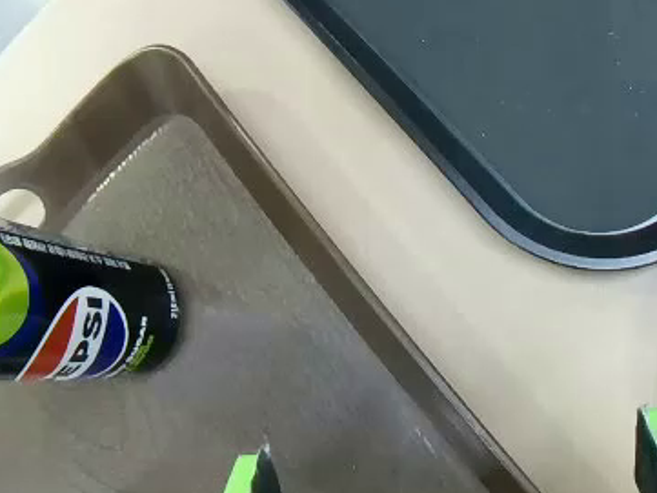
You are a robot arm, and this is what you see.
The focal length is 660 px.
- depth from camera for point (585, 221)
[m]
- 0.229 m
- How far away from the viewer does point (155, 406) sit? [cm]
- 27.0 cm
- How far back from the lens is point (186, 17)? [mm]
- 293 mm
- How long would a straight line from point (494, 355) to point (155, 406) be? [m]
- 0.143 m
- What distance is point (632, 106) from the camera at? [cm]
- 22.8 cm
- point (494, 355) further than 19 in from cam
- No
